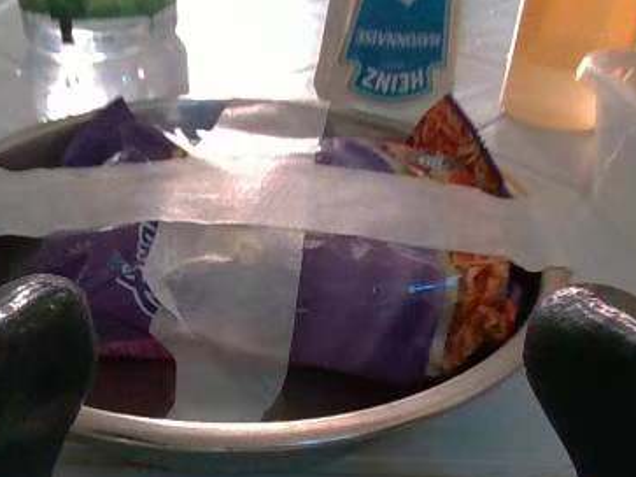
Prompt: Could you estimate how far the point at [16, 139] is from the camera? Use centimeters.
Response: It's about 21.7 cm away.

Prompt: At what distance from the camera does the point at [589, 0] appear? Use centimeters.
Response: It's about 31.2 cm away.

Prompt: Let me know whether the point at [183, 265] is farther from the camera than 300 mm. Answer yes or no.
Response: no

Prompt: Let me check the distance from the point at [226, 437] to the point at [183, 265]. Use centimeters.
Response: Straight line: 5.3 cm.

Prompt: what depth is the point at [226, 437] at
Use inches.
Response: Estimated at 4.7 in.

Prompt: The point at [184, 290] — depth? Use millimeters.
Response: I'd estimate 158 mm.

